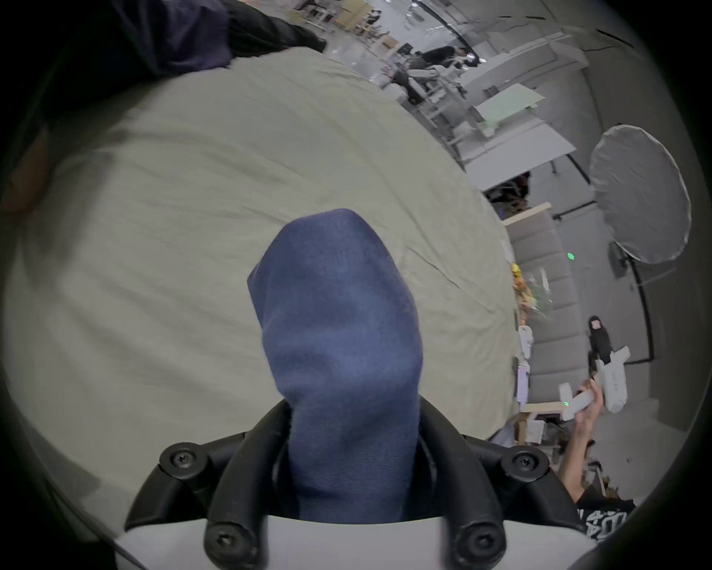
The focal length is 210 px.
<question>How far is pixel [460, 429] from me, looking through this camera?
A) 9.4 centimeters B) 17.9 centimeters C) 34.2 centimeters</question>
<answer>C</answer>
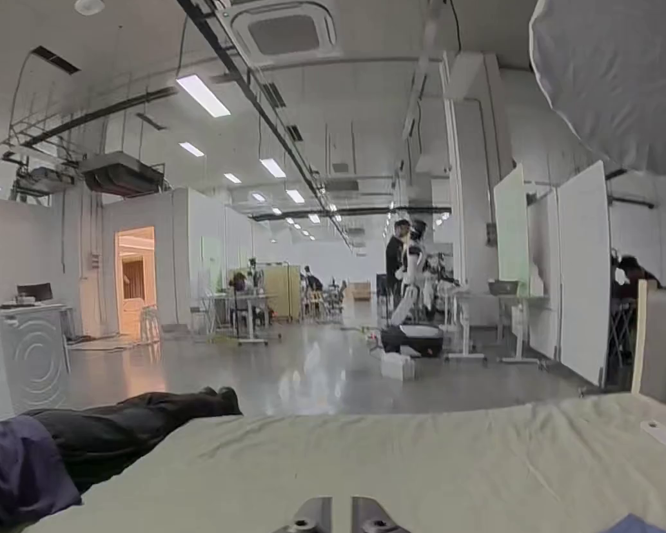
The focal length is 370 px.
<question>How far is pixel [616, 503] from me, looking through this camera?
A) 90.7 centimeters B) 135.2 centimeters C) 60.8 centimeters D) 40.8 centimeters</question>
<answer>D</answer>
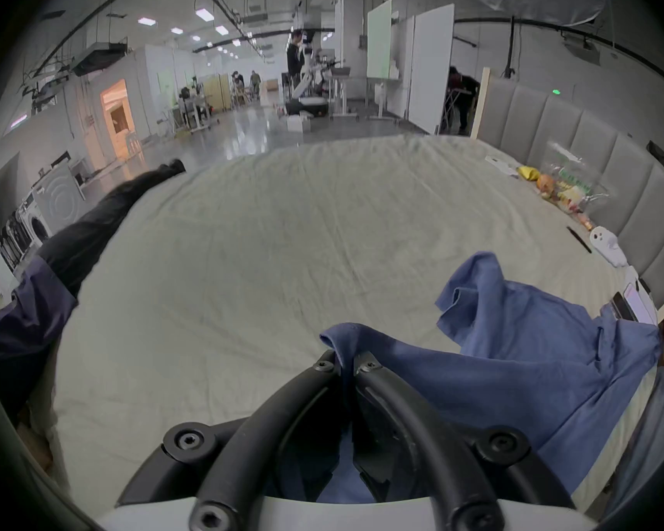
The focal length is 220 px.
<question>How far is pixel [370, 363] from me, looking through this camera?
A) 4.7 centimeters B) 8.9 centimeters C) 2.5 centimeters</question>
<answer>B</answer>
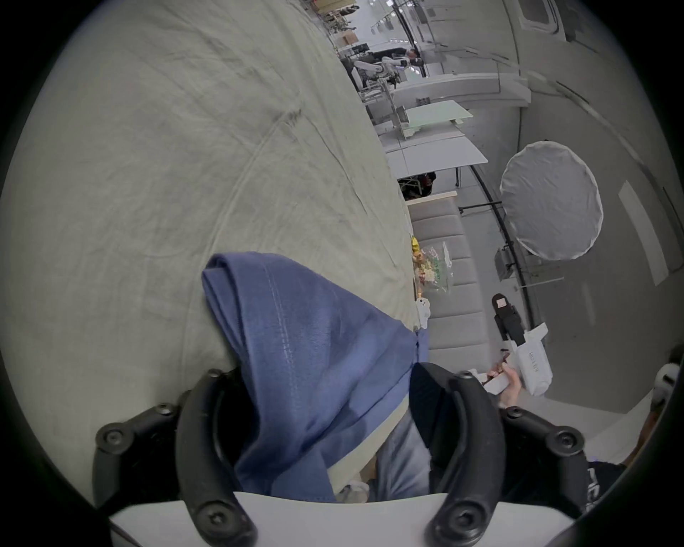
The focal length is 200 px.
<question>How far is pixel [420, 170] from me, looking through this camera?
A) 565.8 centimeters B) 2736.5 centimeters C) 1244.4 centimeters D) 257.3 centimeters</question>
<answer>D</answer>
